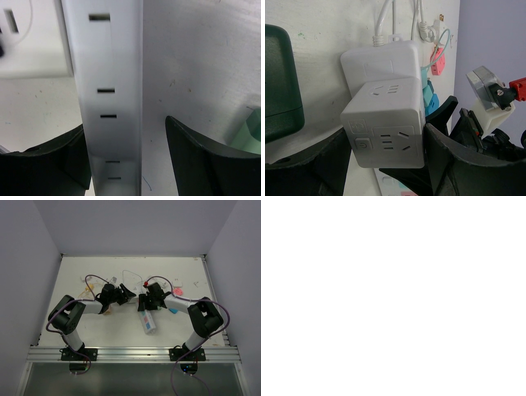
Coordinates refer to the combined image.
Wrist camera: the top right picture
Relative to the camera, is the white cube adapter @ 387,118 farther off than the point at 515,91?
nope
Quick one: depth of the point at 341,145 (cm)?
11.0 cm
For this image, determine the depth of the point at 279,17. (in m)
0.120 m
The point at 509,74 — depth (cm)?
58.5 cm
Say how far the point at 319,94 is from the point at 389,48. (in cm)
8.1 cm
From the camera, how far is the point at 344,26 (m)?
0.170 m
